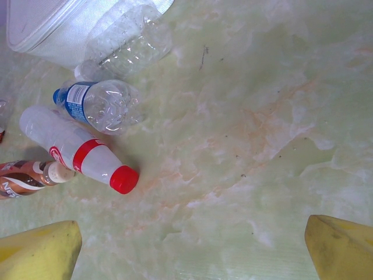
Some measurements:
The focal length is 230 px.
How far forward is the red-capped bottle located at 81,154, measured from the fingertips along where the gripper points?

17.0 centimeters.

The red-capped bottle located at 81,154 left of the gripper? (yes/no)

Yes.

